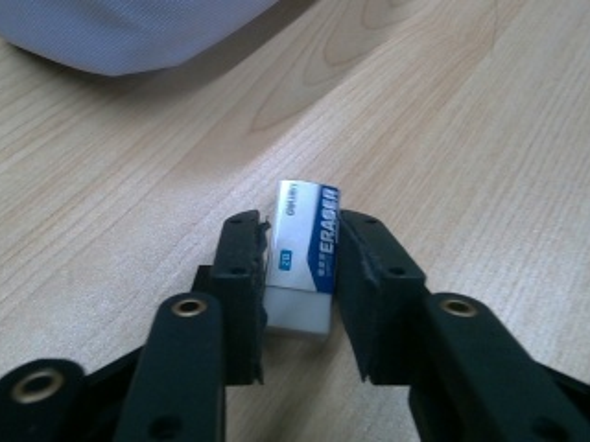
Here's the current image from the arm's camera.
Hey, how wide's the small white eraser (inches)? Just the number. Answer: 0.6
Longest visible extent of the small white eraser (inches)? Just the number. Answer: 1.4
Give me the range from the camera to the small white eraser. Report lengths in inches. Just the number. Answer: 3.7
